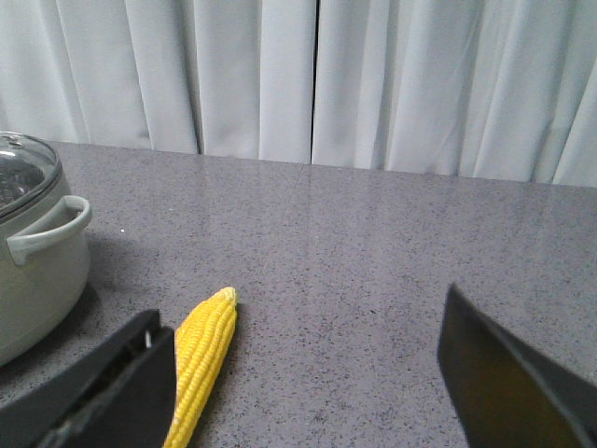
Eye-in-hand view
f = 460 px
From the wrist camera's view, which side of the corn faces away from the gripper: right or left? left
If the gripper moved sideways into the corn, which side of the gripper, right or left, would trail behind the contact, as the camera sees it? right
